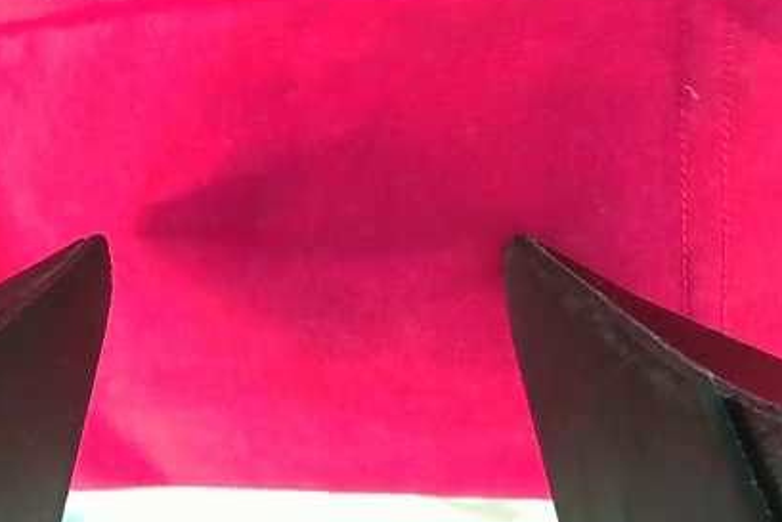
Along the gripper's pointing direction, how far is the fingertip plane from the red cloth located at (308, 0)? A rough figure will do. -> roughly 3 cm
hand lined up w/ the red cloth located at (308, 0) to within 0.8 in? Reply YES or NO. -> NO
